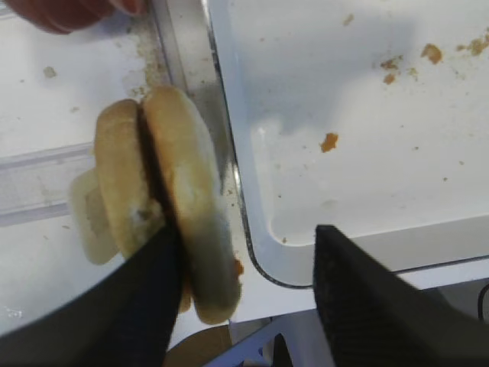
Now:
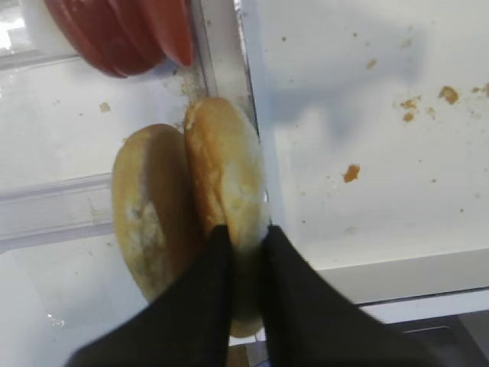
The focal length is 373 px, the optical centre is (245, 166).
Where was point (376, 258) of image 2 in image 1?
[355, 233]
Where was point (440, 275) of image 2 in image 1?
[422, 248]
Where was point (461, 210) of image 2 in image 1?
[445, 179]
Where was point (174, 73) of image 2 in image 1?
[128, 31]
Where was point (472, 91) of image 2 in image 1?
[457, 49]
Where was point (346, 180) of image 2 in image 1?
[324, 150]
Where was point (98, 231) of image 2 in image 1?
[51, 213]
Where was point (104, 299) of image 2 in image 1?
[64, 287]
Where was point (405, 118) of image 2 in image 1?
[385, 81]
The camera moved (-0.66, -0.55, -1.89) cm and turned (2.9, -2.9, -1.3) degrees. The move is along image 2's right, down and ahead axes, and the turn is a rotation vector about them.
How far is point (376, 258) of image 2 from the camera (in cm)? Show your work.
Match in image 1: (355, 233)
Lens distortion: small
Without the rotation = (355, 233) rotated by (-2.9, 2.9, 1.3) degrees = (375, 257)
Disparity in x = 375 - 376 = -1 px, too small to triangulate
Estimated depth: about 23.4 cm
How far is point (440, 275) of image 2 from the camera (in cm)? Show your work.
Match in image 1: (422, 248)
Lens distortion: small
Without the rotation = (422, 248) rotated by (-2.9, 2.9, 1.3) degrees = (446, 275)
Disparity in x = 446 - 440 = 6 px, too small to triangulate
Estimated depth: about 22.3 cm
